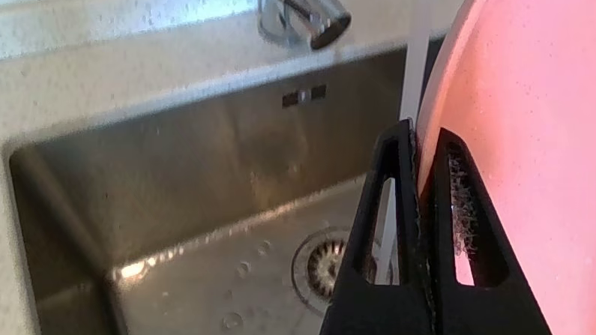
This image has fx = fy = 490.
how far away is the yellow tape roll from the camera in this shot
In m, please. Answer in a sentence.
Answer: I can't answer that: there isn't a yellow tape roll in the photo.
How far does the camera sit from the drain strainer (m)? Answer in a sentence.
Answer: I'd say 0.556 metres.
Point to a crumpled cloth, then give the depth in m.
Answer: There isn't a crumpled cloth in this view.
